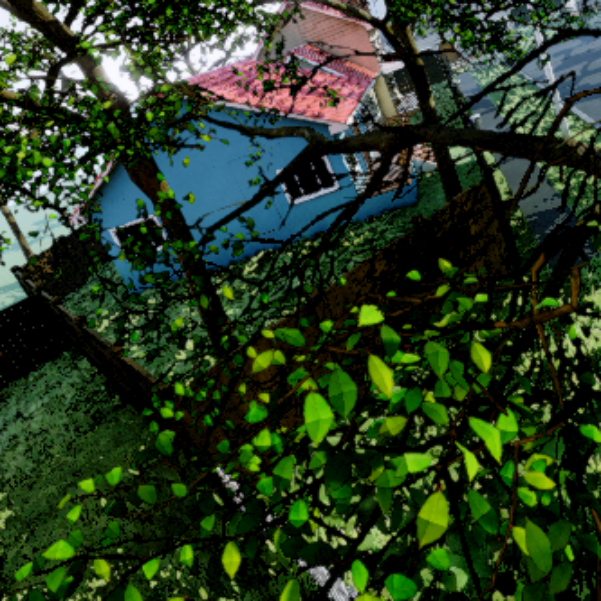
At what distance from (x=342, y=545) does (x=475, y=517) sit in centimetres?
786

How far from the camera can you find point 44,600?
3.16 m

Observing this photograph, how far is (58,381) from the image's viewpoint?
1937cm

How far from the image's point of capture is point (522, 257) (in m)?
13.9

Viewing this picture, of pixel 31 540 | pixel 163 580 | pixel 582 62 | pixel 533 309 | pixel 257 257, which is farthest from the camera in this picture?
pixel 582 62

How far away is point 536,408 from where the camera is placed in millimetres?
9420

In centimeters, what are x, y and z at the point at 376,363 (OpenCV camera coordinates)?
(25, 18, 185)

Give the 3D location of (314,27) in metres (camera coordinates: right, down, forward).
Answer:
(0.91, -17.33, 34.48)

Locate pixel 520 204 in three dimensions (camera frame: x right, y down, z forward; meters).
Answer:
(6.81, -2.96, 16.75)

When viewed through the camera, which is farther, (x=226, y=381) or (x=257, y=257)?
(x=257, y=257)

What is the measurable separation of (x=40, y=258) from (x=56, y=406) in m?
12.2

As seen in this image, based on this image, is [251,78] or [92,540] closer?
[92,540]

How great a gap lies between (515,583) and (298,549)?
947mm

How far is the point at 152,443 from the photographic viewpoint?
534 inches

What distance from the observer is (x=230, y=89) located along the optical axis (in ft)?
68.3

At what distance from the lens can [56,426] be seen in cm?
1656

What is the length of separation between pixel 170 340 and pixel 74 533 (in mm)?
15572

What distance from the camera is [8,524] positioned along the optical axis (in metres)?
13.4

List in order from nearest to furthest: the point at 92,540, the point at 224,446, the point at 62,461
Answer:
the point at 224,446
the point at 92,540
the point at 62,461

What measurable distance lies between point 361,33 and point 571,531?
36.5 metres

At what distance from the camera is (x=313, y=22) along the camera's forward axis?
34.3 metres

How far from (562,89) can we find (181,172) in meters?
20.1

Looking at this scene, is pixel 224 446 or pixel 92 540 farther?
pixel 92 540
